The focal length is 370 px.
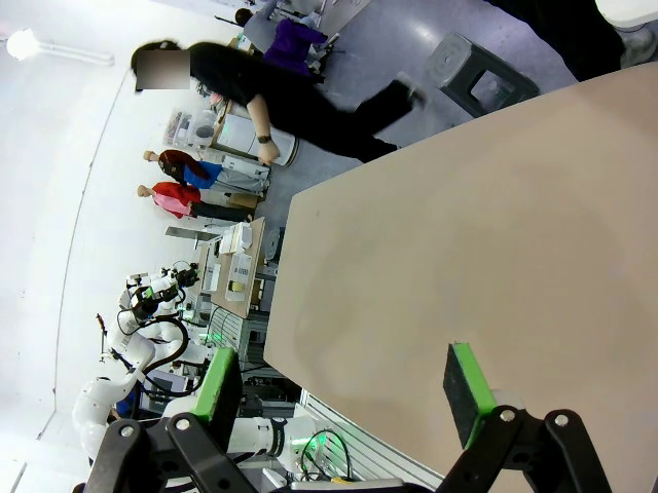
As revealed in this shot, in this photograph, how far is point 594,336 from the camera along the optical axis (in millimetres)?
352

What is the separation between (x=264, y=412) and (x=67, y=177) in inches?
166.60

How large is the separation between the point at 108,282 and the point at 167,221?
46.78 inches

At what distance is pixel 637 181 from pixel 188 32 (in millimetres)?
5757

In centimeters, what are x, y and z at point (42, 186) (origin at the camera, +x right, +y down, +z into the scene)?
(-395.8, -89.2, 399.0)

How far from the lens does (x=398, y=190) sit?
0.769 meters

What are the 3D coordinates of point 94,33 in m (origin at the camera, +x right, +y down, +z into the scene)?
(-3.462, -3.191, 3.993)

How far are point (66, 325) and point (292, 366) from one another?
462.7 cm

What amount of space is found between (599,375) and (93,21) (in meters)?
6.255

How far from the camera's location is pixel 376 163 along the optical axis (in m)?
0.868

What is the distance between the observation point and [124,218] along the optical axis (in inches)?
179.62

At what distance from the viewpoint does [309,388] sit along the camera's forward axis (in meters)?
0.918

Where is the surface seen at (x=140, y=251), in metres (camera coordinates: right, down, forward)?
(-2.590, -0.002, 4.635)

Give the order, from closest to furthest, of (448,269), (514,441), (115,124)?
(514,441)
(448,269)
(115,124)

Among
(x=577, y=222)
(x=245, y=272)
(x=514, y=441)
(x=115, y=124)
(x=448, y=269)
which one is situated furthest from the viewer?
(x=115, y=124)

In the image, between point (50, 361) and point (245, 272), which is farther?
point (50, 361)

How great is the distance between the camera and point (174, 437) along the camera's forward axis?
0.087 metres

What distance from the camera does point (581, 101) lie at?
414 millimetres

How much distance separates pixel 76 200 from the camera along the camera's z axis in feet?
13.888

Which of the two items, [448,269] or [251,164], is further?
[251,164]

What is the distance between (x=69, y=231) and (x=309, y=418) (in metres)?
4.680

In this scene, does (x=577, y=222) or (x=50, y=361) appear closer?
(x=577, y=222)

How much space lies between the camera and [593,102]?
0.395 m
